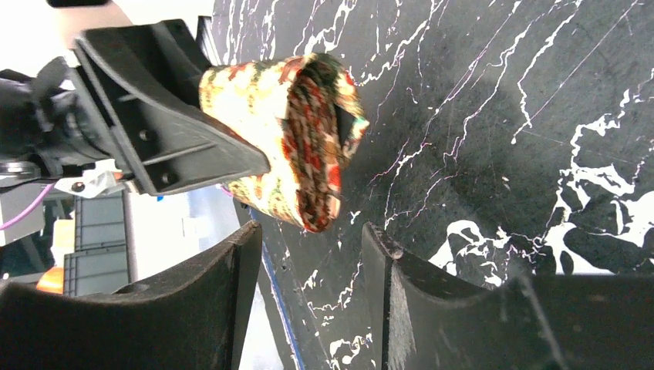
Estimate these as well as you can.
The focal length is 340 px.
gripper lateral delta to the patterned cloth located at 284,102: left by 11 mm
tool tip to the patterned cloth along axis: 46 mm
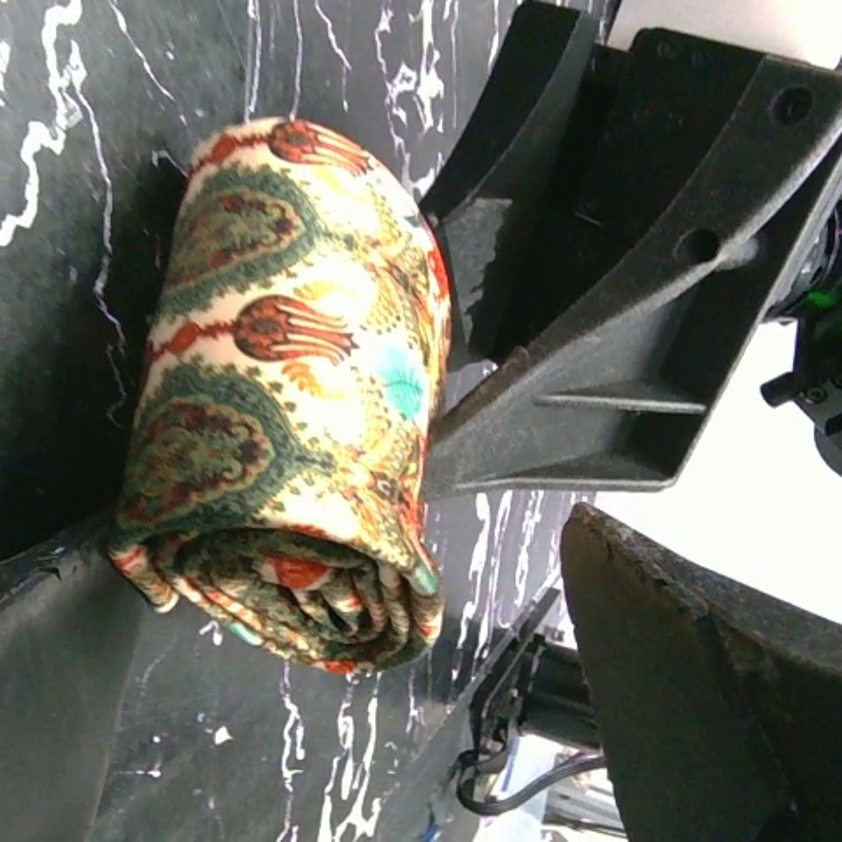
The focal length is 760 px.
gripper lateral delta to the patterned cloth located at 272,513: left by 10 mm
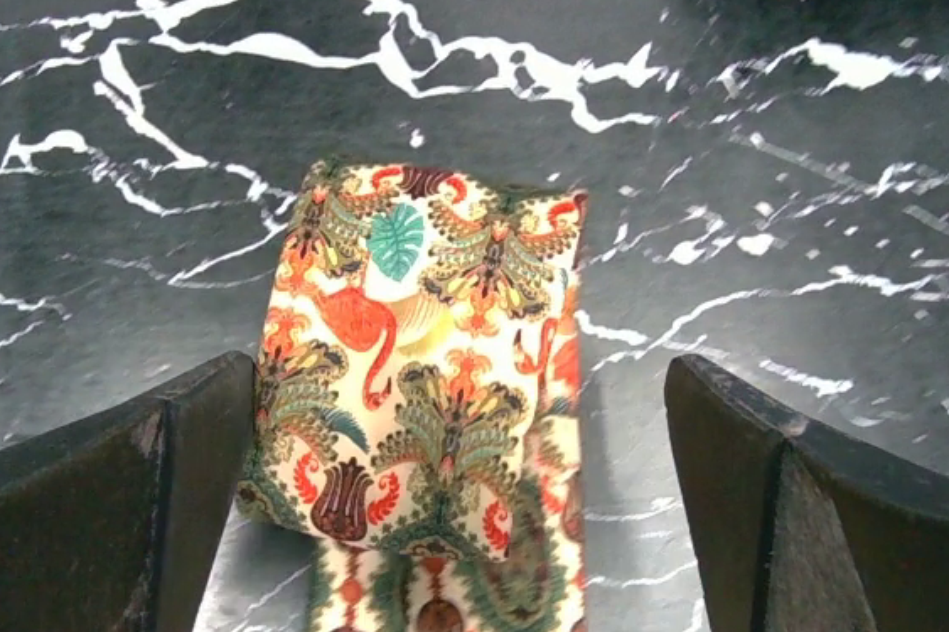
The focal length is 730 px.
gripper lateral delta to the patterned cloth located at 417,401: left by 7 mm
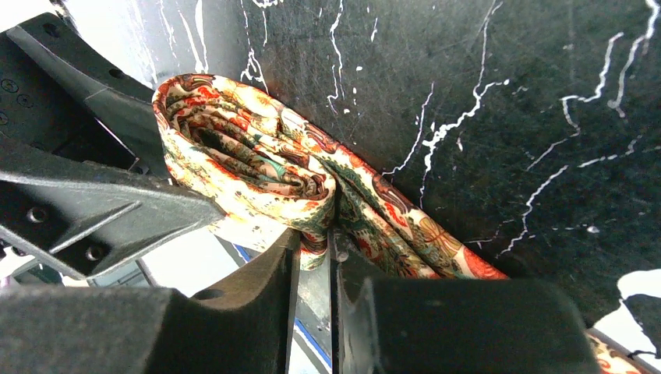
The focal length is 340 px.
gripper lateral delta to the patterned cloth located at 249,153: left by 27 mm
